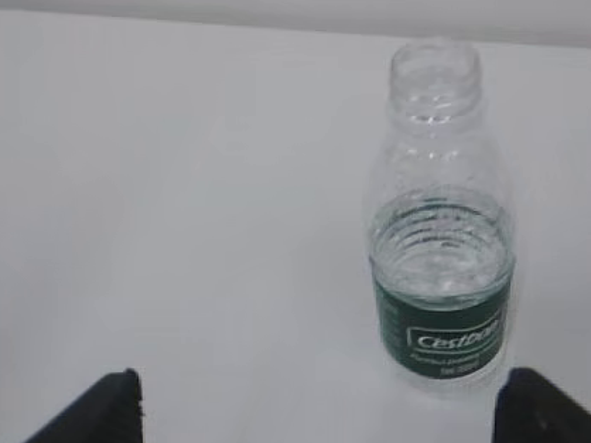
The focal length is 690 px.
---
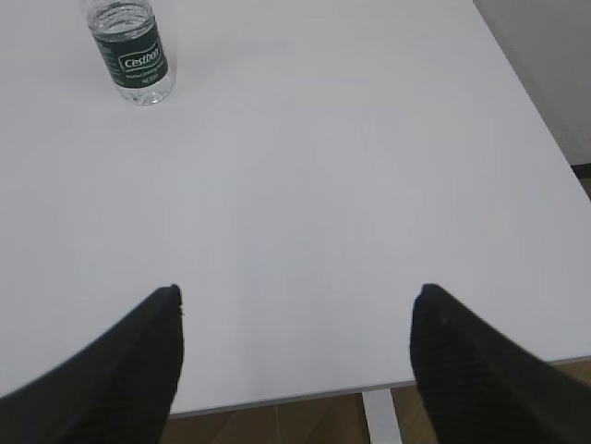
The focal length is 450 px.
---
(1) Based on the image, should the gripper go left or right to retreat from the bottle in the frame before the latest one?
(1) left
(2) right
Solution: 1
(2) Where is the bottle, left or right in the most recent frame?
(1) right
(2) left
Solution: 2
